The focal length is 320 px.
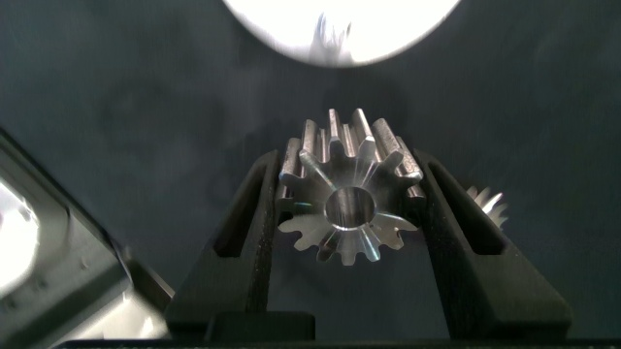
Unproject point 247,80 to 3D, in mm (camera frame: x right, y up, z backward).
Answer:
(-36, 51, -170)

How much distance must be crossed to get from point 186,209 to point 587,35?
0.801 ft

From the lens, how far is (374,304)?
23.2 cm

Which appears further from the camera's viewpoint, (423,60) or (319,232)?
(423,60)

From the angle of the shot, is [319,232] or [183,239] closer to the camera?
[319,232]

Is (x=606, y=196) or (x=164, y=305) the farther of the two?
(x=164, y=305)

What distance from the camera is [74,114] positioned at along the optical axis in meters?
0.179

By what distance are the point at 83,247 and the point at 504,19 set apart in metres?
0.361

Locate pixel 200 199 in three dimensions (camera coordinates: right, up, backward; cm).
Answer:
(-7.3, -1.5, -19.9)

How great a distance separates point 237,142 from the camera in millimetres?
184

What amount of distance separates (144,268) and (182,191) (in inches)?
2.85

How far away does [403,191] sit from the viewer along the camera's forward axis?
0.101 metres

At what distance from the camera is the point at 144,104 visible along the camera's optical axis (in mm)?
176

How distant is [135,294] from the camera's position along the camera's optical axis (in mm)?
292

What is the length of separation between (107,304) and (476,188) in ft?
1.080

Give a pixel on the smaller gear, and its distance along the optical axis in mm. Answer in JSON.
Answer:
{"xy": [350, 203], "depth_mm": 106}

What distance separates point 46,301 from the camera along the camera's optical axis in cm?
28.2

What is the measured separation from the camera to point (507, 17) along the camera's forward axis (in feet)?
0.513
